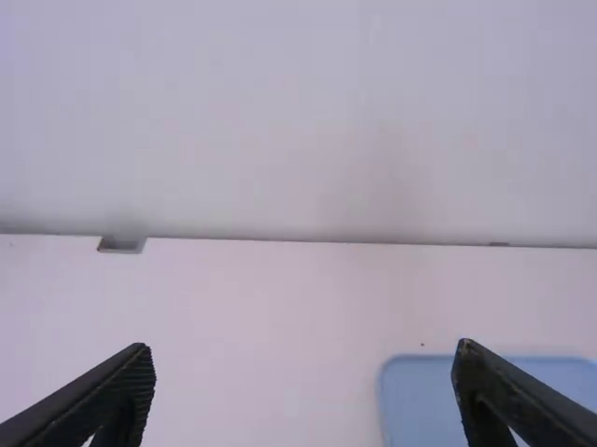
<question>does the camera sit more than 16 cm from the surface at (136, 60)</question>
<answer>yep</answer>
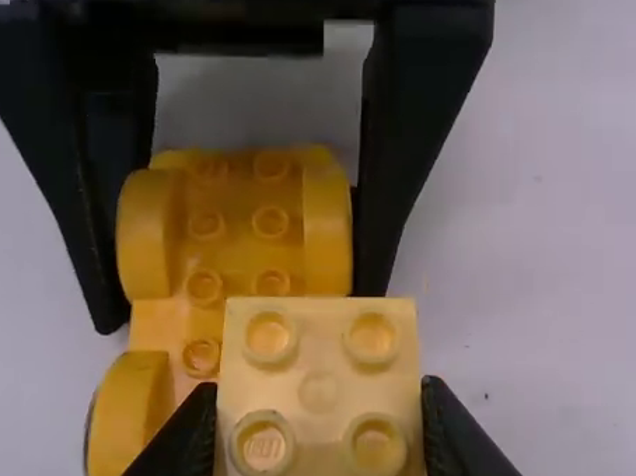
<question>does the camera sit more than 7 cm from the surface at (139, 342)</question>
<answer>yep</answer>
